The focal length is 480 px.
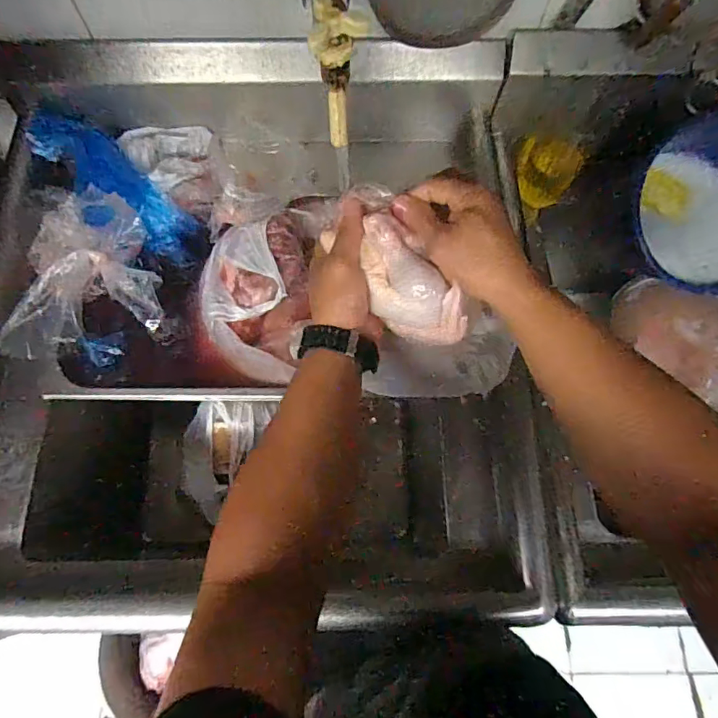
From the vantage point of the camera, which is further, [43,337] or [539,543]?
[43,337]

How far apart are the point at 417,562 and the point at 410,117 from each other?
2.135 ft

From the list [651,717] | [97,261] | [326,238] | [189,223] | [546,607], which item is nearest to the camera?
[326,238]

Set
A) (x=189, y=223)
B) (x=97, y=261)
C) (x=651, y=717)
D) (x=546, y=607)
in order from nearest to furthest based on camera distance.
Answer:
(x=546, y=607) → (x=97, y=261) → (x=189, y=223) → (x=651, y=717)

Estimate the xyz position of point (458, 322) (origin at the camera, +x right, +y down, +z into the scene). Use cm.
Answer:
(8.8, -3.3, 43.5)

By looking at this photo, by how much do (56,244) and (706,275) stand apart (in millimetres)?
899

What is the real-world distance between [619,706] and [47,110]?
1.72 m

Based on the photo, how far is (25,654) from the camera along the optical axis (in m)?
1.42

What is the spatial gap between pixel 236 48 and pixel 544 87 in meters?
0.44

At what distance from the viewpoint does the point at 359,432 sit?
0.46 meters

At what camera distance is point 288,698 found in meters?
0.36

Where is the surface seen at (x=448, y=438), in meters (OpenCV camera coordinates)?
(0.113, 0.101, 0.630)

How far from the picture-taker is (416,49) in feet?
2.08

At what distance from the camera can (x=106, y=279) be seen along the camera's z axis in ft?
2.04

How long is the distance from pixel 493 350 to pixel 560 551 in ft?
0.78

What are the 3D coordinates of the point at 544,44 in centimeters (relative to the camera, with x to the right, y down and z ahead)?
(25.1, -43.0, 65.5)

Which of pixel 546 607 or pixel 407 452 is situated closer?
pixel 546 607

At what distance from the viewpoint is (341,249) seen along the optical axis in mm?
448

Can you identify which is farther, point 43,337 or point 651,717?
point 651,717

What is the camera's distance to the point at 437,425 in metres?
0.63

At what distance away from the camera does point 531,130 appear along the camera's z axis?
735mm

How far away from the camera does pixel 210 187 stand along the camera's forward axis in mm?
707

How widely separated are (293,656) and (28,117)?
0.78 meters
